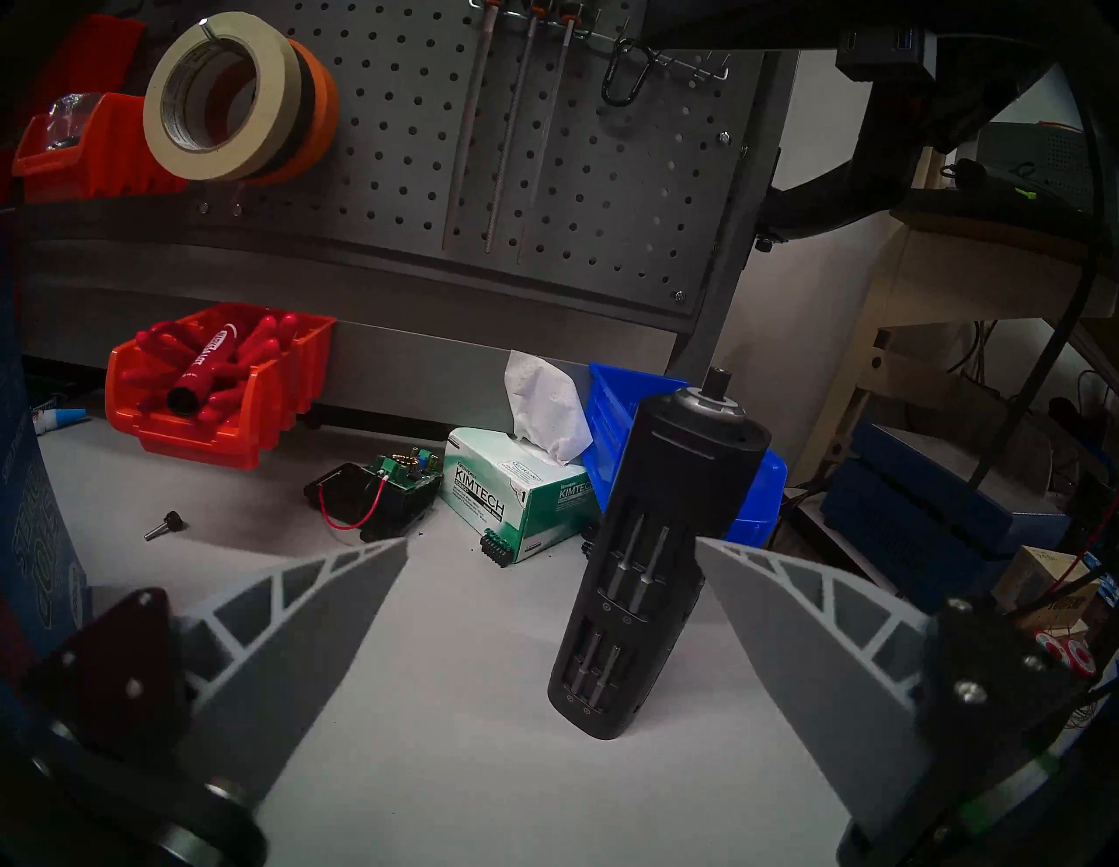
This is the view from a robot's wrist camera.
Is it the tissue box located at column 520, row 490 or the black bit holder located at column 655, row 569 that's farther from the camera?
It would be the tissue box.

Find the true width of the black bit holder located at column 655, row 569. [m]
Roughly 0.054 m.

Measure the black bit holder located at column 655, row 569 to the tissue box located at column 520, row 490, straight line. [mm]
Straight line: 166 mm.

